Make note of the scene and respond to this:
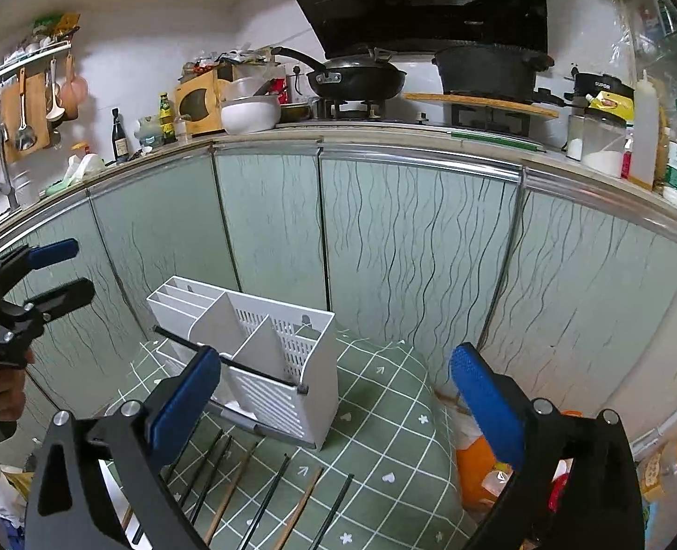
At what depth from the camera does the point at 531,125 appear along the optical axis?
0.699 metres

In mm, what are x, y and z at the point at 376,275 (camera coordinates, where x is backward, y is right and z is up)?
(-706, 95, -2)

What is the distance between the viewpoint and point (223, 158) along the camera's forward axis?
82.5 centimetres

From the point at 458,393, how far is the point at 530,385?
22.5 cm

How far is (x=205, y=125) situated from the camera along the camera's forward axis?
1019 millimetres

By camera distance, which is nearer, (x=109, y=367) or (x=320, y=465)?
(x=320, y=465)

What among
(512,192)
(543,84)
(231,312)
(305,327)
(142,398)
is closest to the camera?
(305,327)

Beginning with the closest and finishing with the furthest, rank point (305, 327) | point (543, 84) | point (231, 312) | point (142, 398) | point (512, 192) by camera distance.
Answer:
point (305, 327) < point (231, 312) < point (142, 398) < point (512, 192) < point (543, 84)

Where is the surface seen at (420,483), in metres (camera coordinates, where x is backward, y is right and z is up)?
(-0.275, 0.103, -0.259)

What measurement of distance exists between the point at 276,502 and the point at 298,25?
164.3cm

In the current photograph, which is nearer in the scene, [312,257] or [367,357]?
[367,357]

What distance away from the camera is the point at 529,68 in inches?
17.60

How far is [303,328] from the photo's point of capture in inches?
11.98

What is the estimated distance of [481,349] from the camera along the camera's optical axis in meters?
0.605

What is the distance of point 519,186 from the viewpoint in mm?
415

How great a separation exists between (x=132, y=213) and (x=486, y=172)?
90.3 centimetres

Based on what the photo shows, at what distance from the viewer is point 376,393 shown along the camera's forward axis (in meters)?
0.401

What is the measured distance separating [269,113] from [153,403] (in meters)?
0.853

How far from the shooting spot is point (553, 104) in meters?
0.451

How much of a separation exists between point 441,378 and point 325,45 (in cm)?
130.6

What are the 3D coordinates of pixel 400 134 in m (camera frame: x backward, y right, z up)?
(-0.506, 0.122, 0.276)

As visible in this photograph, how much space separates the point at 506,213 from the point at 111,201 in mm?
963

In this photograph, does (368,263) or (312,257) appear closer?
(368,263)
